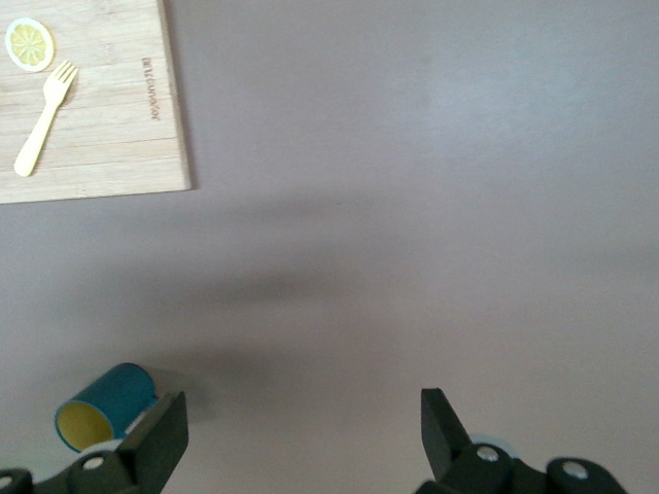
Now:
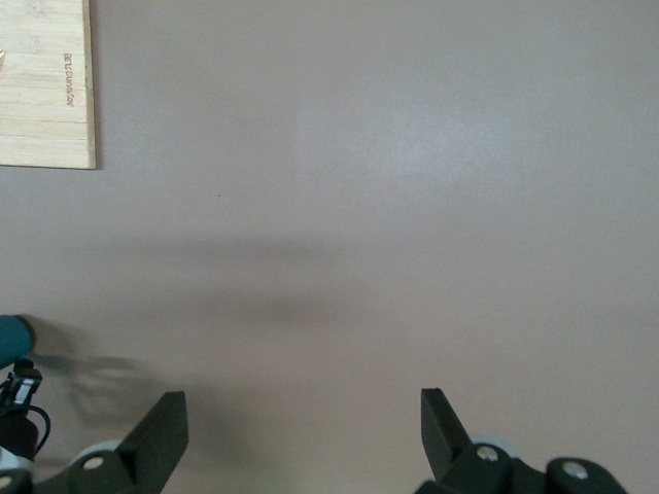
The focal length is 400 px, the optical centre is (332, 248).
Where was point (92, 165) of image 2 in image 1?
[187, 185]
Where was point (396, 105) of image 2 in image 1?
[563, 61]
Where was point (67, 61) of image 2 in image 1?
[146, 67]
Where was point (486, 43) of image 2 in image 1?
out of view
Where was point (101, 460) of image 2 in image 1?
on the gripper
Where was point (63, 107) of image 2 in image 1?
[148, 122]
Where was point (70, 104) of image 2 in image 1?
[156, 118]
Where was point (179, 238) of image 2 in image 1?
[296, 258]
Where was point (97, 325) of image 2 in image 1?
[213, 361]
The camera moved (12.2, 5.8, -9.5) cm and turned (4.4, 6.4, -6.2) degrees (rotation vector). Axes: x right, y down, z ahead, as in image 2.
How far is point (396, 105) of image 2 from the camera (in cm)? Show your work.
In image 1: (563, 61)
Lens distortion: small
Without the rotation = (563, 61) rotated by (-4.4, -6.4, 6.2) degrees = (517, 128)
Disparity in x = 517 - 396 = 121 px
Pixels from centre = 517 - 332 = 185 px
Depth = (focal length * move right - pixels from centre * move ahead) / disparity = (400 * 12.2 - 185 * (-9.5)) / 121 = (4880 - (-1757.5)) / 121 = 6637.5 / 121 = 54.9 cm
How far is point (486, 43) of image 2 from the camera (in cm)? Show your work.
In image 1: out of view, so can't triangulate
Estimated depth: about 52.6 cm
